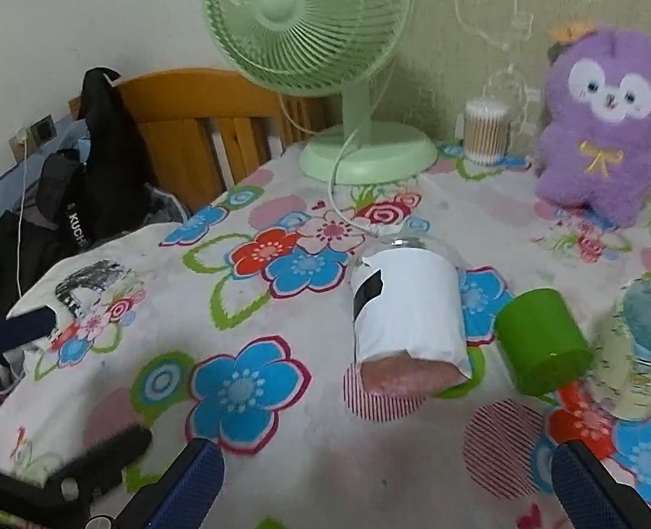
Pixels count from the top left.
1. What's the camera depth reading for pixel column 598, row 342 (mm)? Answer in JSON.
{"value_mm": 188}
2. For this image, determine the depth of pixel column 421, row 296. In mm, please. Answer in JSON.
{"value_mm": 196}
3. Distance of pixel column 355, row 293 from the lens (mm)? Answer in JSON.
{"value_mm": 225}
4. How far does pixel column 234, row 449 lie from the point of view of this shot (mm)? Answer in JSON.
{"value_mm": 213}
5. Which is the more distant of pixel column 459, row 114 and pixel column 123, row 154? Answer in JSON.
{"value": "pixel column 123, row 154"}
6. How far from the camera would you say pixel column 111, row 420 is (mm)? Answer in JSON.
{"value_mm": 241}
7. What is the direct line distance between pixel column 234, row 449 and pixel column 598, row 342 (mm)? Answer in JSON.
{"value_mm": 230}
